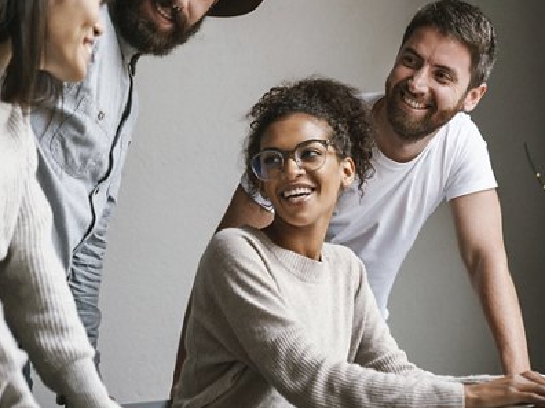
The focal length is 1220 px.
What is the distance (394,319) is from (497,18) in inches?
40.1

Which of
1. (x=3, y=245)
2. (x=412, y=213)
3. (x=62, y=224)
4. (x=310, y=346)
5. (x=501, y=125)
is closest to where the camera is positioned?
(x=3, y=245)

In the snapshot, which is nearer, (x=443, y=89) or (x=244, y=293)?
(x=244, y=293)

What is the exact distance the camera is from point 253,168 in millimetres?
2262

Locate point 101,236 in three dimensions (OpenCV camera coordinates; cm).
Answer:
(-41, 8, 288)

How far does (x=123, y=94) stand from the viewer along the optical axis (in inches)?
107

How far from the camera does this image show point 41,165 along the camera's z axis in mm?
2454

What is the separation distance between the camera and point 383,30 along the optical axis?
13.1 feet

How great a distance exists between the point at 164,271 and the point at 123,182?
338 mm

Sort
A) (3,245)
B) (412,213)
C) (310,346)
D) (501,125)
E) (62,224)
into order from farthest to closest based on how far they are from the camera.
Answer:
(501,125), (412,213), (62,224), (310,346), (3,245)

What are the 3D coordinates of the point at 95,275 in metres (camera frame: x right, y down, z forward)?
(-0.42, 0.17, 2.91)

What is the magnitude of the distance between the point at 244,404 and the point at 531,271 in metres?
1.97

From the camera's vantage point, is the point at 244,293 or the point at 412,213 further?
the point at 412,213

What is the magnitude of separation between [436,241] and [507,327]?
1057 millimetres

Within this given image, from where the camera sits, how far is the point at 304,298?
216 cm

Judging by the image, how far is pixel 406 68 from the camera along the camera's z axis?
9.65 ft

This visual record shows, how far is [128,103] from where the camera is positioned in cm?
274

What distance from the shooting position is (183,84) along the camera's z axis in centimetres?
414

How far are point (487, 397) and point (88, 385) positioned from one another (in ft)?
2.11

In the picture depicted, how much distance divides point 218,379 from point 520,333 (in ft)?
3.46

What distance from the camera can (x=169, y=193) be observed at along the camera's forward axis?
414 centimetres

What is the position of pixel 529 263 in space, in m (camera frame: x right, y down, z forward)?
(0.81, 0.19, 3.83)
